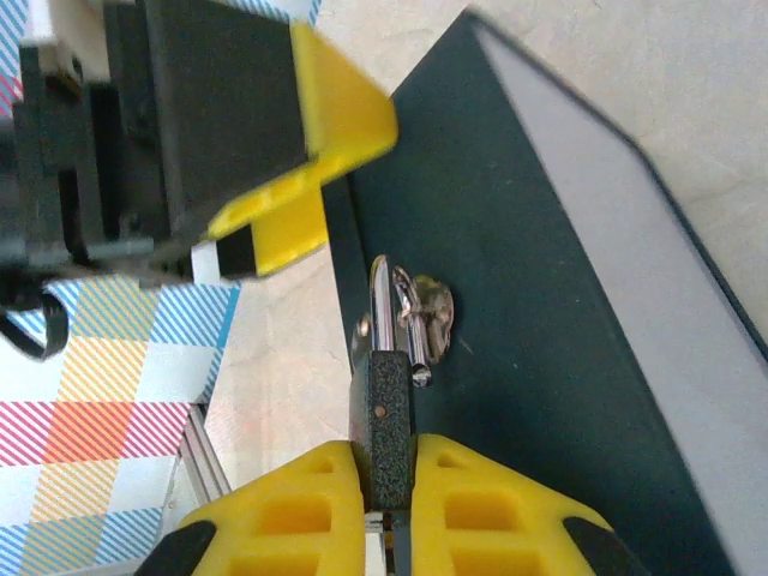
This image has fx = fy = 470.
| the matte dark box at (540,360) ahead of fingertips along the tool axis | 0.9 centimeters |
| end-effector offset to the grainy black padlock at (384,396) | left 0.0 centimeters, up 1.9 centimeters and back 0.1 centimeters |
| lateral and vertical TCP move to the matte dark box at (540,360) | right 3.0 centimeters and up 1.9 centimeters |
